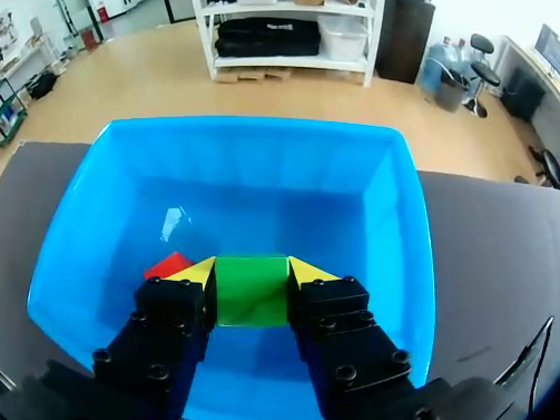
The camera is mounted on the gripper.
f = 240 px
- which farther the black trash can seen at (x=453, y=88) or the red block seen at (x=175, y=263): The black trash can
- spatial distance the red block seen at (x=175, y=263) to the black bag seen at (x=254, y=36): 62.3 inches
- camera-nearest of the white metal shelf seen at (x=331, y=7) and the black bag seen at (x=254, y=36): The white metal shelf
